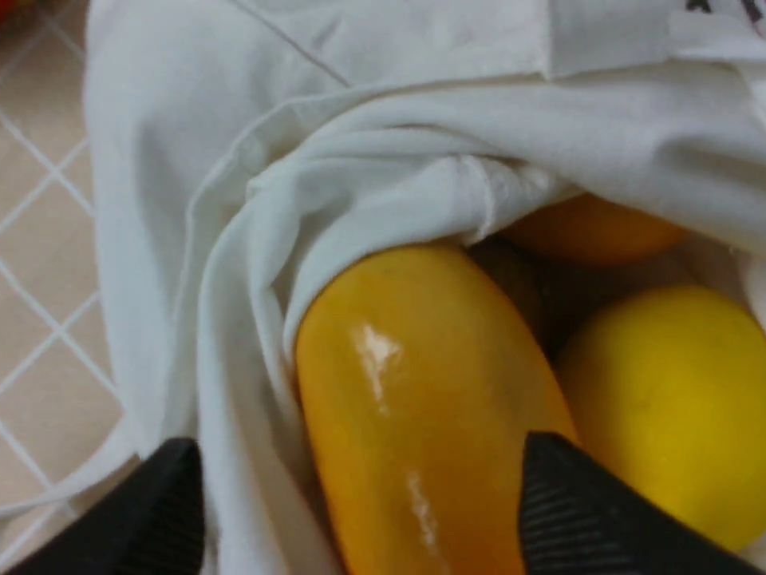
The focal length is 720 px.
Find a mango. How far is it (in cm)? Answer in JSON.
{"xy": [416, 382], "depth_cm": 16.6}
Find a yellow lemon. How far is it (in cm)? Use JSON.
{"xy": [679, 406], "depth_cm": 18.2}
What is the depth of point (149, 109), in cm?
20.5
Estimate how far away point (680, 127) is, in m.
0.171
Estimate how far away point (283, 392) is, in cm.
18.8
